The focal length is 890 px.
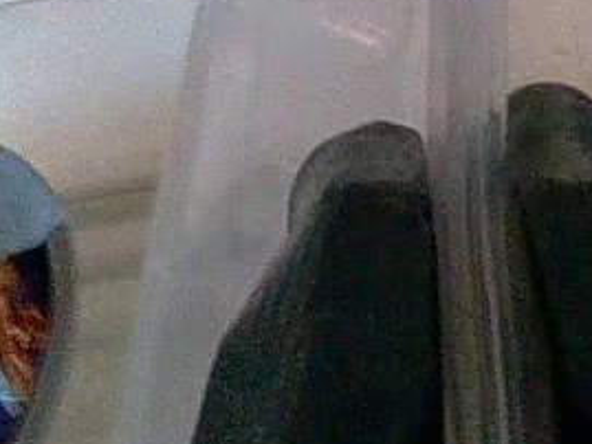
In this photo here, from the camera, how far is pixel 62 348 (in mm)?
213

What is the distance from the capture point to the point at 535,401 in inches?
2.62

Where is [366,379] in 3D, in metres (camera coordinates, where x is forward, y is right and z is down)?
(0.063, 0.005, 0.011)

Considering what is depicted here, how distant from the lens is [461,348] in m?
0.07

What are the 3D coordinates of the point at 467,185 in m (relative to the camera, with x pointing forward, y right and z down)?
(0.082, 0.016, -0.003)

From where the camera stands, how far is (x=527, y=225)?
74 mm

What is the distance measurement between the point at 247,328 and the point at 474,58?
0.04 meters

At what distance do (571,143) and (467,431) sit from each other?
0.03 m

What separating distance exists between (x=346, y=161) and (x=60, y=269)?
0.498ft

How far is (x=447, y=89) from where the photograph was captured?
93 millimetres

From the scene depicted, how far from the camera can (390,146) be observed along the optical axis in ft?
0.27

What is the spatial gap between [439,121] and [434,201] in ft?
0.04

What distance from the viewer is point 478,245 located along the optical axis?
7.7cm

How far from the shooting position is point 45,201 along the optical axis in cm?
22.7

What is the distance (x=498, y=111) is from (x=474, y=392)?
0.105ft

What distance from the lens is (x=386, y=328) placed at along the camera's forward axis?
0.215 feet

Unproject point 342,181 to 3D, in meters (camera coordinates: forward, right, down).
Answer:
(0.078, 0.004, -0.004)

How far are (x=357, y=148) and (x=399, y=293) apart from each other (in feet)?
0.07
